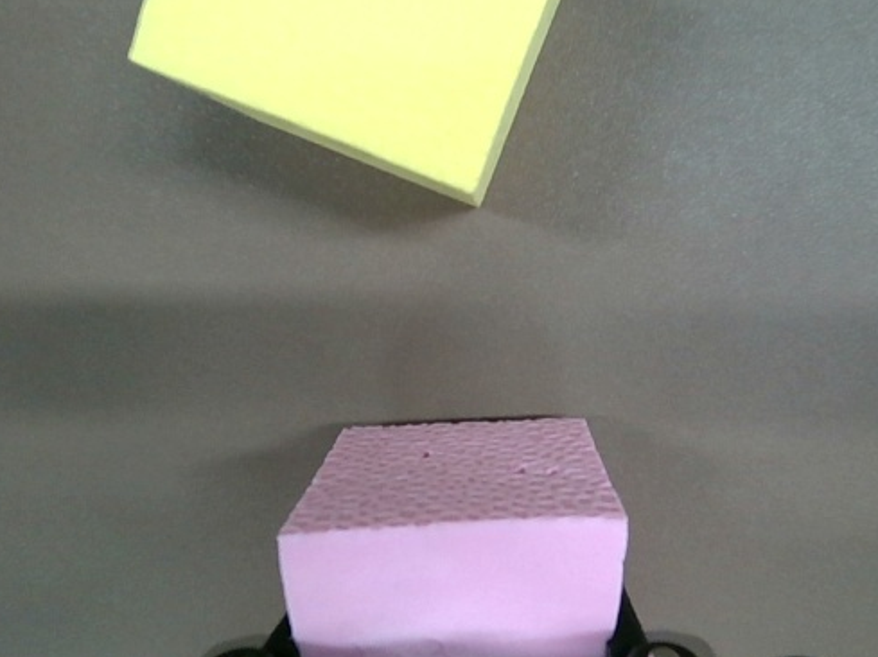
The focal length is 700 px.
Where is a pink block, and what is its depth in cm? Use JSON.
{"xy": [455, 551], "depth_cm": 11.4}
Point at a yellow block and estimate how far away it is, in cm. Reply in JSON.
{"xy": [370, 31], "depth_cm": 11.1}
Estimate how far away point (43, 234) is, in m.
0.176
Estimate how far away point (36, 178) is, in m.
0.173
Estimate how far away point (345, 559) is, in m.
0.113
